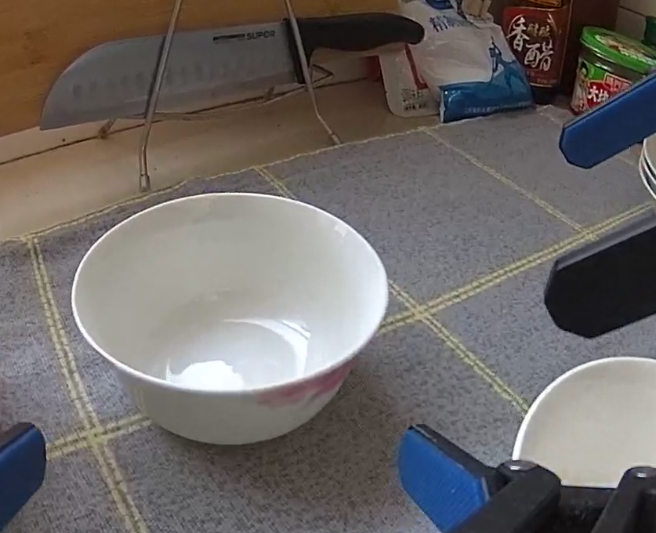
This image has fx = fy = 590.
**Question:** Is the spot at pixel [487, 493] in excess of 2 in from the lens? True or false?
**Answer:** True

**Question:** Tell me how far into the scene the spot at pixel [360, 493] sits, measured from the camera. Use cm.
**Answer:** Looks like 19.3 cm.

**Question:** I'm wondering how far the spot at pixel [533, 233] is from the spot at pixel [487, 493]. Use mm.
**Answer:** Somewhere around 270 mm.

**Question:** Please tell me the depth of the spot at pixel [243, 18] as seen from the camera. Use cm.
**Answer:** The spot at pixel [243, 18] sits about 36.2 cm away.

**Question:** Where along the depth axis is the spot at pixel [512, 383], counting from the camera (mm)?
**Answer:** The spot at pixel [512, 383] sits about 243 mm away.

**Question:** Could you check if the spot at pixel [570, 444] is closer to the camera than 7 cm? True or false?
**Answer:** False

